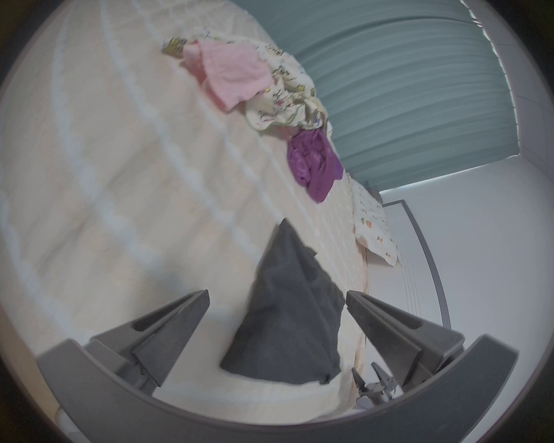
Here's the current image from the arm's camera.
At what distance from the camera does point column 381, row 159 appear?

Approx. 1.257 metres

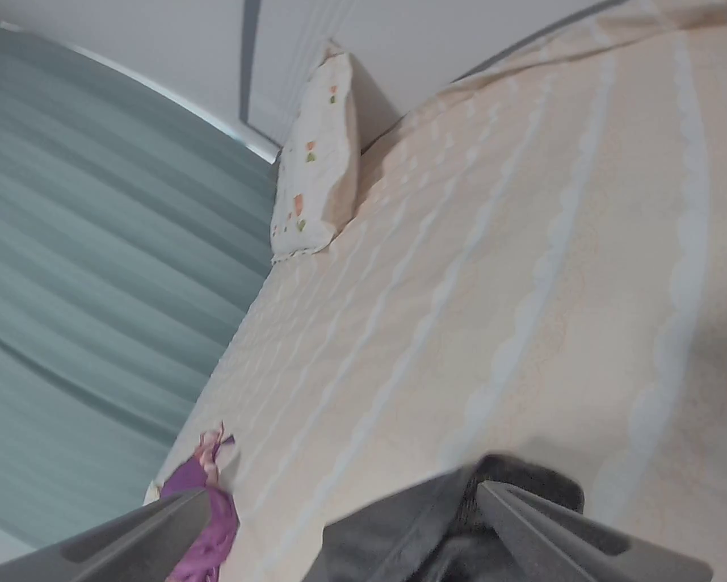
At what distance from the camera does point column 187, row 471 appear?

Approx. 0.293 metres

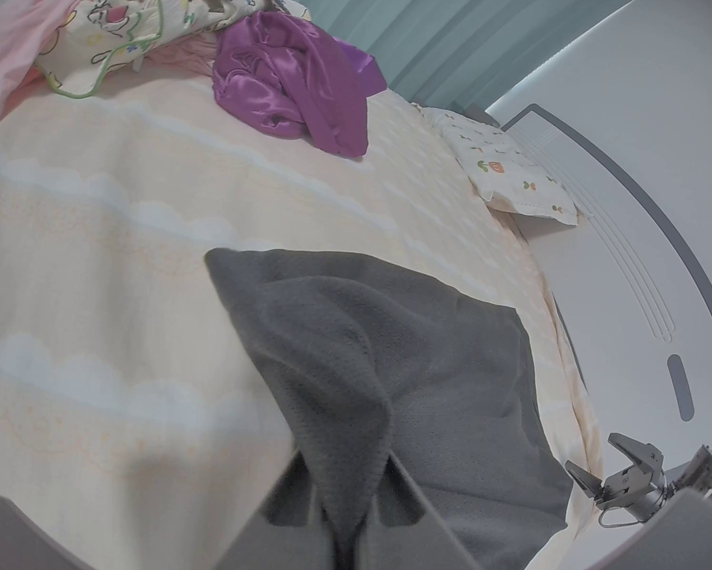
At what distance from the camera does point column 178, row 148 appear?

Approx. 0.115 metres

